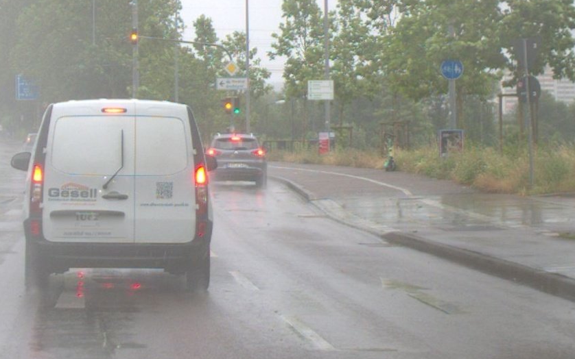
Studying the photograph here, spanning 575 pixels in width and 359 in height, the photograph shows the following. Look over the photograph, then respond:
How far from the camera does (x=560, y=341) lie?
684 inches

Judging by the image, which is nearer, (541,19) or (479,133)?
(541,19)

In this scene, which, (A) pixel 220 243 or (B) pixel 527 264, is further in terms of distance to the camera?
(B) pixel 527 264

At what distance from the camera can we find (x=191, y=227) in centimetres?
2090

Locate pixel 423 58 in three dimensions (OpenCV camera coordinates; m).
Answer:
(3.95, -3.51, 69.10)

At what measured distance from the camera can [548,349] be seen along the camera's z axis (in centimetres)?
1656

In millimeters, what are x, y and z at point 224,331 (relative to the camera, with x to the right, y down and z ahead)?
(-473, 1130, 17519)

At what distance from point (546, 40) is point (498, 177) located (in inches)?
150

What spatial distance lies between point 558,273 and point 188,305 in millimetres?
4747

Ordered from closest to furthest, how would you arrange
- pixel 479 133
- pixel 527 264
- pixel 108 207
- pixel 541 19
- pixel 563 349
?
pixel 563 349 → pixel 108 207 → pixel 527 264 → pixel 541 19 → pixel 479 133

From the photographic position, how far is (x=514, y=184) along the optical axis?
50.4m

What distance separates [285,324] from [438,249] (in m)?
11.5

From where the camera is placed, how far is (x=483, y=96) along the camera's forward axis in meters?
63.8

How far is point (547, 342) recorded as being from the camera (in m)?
17.3

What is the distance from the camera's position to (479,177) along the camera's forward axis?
54.3 meters

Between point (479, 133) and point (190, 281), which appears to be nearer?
point (190, 281)

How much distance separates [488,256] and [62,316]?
8105 millimetres

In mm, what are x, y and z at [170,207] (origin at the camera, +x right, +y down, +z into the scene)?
(-1039, 252, 20865)

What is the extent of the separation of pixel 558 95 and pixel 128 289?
38129 millimetres

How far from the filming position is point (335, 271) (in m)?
25.1

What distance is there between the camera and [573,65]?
5847cm

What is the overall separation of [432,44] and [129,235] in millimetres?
50909

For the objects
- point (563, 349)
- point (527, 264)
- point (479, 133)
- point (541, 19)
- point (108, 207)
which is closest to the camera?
point (563, 349)
